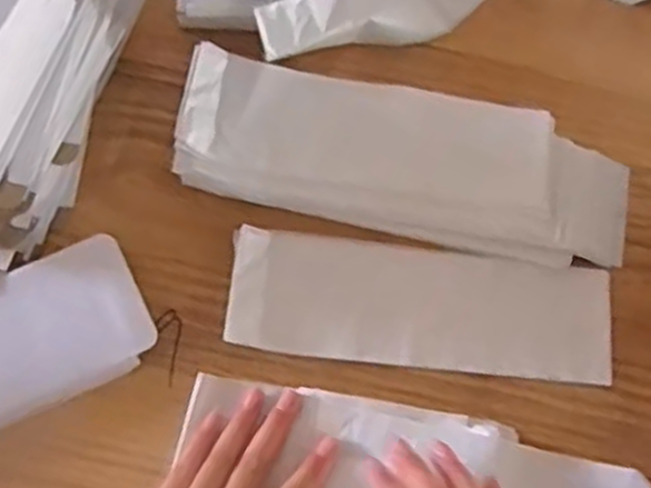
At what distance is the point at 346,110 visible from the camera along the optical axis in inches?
23.66

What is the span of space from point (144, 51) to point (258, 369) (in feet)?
0.850

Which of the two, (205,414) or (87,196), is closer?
(205,414)

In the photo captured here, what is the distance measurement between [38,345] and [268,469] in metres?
0.161

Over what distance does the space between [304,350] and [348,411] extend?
1.94 inches

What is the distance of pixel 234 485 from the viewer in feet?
1.668

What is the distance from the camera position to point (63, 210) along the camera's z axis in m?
0.588

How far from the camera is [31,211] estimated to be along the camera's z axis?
0.560m

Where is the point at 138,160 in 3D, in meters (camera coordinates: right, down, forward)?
(-0.128, -0.057, 0.601)

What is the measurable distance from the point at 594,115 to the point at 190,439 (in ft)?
1.208

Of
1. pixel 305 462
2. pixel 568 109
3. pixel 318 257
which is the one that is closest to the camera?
pixel 305 462

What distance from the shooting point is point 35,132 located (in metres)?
0.545

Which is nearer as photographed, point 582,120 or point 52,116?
point 52,116

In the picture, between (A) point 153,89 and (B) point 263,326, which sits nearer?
(B) point 263,326

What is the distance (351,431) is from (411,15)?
30.5 cm

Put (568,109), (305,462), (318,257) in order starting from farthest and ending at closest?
(568,109), (318,257), (305,462)

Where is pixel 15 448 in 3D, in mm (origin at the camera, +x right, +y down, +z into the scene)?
(-189, 125, 530)

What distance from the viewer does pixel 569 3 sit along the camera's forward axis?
0.667 meters

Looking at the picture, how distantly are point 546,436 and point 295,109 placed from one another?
0.890ft

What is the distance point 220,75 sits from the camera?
0.596 m

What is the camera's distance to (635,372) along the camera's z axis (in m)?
0.556

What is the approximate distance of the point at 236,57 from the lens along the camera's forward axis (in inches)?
23.79

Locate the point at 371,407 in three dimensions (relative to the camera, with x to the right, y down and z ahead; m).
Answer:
(0.028, 0.102, 0.537)
